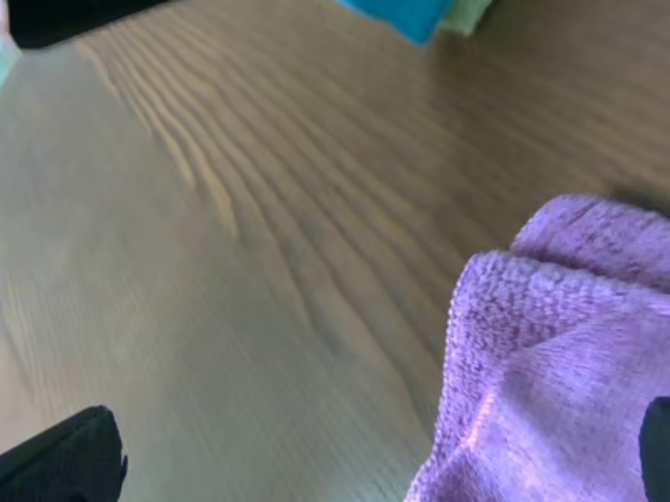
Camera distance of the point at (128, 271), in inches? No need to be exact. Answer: about 13 inches
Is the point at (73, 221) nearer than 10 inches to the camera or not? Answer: no
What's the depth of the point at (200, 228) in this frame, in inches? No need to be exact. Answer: about 12 inches
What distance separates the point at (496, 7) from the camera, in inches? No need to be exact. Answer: about 9 inches
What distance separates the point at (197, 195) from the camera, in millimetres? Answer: about 319 millimetres
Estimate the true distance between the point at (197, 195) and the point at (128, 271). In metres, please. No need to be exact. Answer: about 0.07 metres
